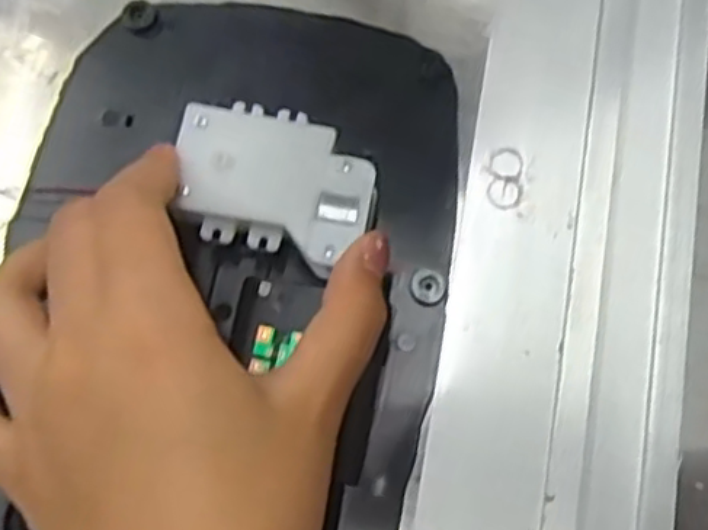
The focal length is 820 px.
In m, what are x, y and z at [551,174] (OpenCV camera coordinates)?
(0.066, -0.030, 0.265)

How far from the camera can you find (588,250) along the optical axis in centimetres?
25.6

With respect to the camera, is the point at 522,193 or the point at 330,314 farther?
the point at 522,193

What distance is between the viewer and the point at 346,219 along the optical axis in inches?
10.31

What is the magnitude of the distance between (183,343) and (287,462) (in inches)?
1.58

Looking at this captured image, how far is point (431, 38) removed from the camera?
11.99 inches

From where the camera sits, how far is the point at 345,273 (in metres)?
0.25

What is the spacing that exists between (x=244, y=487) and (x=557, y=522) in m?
0.09

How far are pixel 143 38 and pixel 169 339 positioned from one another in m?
0.14

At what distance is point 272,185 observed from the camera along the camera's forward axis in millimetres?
264

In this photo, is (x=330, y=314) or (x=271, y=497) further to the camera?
(x=330, y=314)

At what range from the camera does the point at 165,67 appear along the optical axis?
307mm

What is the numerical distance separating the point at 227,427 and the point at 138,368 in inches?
1.02

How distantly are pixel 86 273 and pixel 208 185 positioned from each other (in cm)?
5.1

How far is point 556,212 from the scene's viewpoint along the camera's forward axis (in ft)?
0.85

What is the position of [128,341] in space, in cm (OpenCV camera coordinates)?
(-5.4, 1.9, 21.2)

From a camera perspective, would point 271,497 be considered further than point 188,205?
No

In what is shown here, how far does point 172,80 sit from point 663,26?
0.577 ft

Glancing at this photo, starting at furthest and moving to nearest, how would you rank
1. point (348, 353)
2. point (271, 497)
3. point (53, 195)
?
1. point (53, 195)
2. point (348, 353)
3. point (271, 497)

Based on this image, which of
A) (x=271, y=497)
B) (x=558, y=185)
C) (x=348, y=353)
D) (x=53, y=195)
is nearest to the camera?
(x=271, y=497)

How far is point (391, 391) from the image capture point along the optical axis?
27.0cm

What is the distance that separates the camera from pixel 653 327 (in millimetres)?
248

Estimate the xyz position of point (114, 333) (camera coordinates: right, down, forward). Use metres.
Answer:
(-0.058, 0.017, 0.214)
